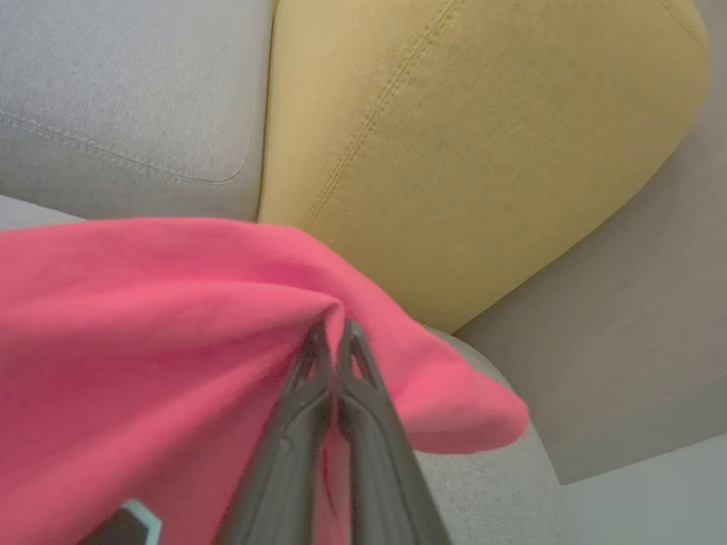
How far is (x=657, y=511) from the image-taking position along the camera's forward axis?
0.512 meters

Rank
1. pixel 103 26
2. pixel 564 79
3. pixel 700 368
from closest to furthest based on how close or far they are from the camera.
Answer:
1. pixel 564 79
2. pixel 700 368
3. pixel 103 26

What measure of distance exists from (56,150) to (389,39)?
0.301m

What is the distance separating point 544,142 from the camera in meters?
0.328

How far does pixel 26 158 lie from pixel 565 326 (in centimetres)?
57.5

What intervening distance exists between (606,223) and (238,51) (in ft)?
1.822

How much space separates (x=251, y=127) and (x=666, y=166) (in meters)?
0.459

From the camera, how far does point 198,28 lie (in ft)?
1.749

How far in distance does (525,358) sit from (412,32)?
0.382 meters

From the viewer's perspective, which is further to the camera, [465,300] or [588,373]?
[465,300]

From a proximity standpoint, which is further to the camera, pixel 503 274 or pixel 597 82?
pixel 503 274

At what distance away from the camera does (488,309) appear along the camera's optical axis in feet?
1.792

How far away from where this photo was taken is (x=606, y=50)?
11.30 inches

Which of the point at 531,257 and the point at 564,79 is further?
the point at 531,257

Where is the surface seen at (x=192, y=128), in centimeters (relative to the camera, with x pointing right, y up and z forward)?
(-18.0, 15.2, 39.0)

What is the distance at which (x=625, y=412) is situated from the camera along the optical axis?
375 mm

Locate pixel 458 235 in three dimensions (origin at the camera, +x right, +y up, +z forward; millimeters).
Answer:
(95, 36, 391)

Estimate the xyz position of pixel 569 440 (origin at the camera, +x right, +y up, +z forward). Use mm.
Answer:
(226, -184, 411)

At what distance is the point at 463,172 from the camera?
33.8 cm

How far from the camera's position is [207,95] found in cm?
44.0

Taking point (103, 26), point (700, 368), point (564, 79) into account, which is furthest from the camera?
point (103, 26)

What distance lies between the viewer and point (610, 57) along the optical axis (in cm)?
29.1

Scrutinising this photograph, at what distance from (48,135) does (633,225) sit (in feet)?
1.893
